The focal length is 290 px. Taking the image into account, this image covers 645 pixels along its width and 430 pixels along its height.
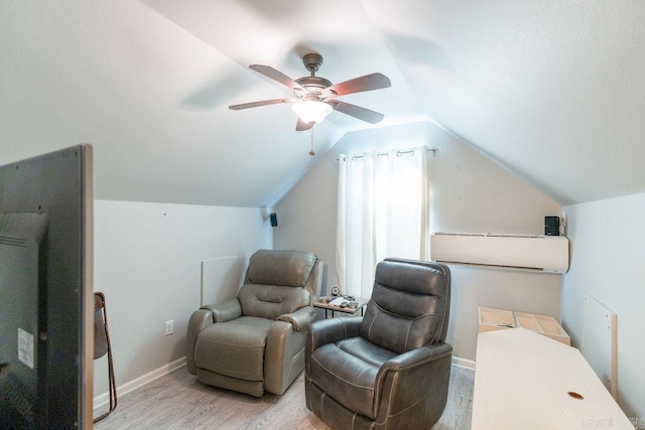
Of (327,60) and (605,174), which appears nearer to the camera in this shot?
(605,174)

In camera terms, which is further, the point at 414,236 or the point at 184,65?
the point at 414,236

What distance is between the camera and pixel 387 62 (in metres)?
1.90

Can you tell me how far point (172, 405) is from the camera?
222 centimetres

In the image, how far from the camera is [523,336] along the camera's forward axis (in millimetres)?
1700

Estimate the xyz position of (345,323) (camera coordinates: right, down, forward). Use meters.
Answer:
(0.18, 0.88, 2.37)

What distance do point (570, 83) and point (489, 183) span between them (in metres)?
2.05

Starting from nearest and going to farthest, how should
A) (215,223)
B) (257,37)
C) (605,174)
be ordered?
1. (605,174)
2. (257,37)
3. (215,223)

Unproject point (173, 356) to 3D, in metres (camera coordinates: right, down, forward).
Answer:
(-1.42, 1.35, 2.78)

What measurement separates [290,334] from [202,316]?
808mm

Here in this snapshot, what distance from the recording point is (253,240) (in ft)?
12.2

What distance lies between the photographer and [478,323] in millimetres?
2520

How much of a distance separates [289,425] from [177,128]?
224 cm

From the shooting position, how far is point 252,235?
3.71 m

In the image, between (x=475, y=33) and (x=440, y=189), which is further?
(x=440, y=189)

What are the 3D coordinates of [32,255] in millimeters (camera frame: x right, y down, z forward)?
(-489, 68, 492)

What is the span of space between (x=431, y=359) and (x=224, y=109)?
2231mm

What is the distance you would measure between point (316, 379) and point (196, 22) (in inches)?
88.6

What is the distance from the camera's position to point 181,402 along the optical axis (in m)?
2.26

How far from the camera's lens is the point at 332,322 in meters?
2.30

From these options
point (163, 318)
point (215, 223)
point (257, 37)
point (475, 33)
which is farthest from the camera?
point (215, 223)

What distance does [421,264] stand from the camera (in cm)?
232

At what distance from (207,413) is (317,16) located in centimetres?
266
